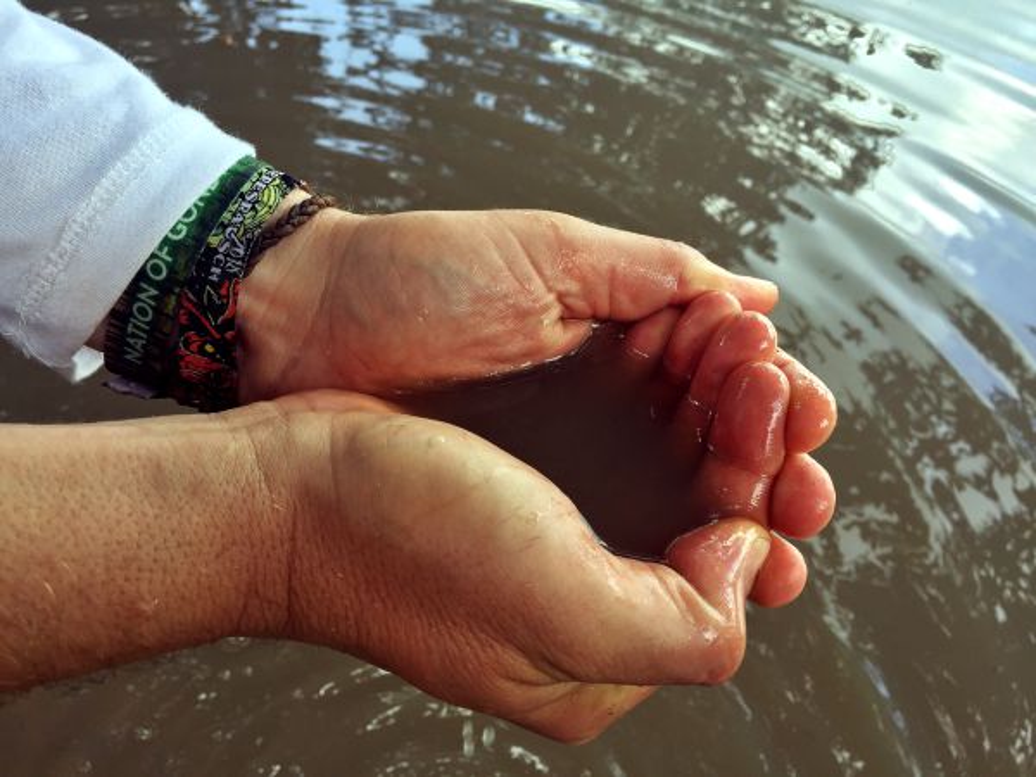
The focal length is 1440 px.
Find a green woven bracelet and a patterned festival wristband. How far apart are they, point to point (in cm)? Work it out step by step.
Green woven bracelet: at (164, 287), depth ≈ 35.0 cm
Patterned festival wristband: at (218, 297), depth ≈ 35.4 cm
Offset in the image plane ≈ 1.3 cm
Depth offset = 35.4 - 35.0 = 0.4 cm
Straight-line distance = √(offset in the image plane² + depth offset²) = √(1.3² + 0.4²) = 1.4 cm
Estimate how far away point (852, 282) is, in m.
0.46
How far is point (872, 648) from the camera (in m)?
0.35
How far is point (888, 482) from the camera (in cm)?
39.0
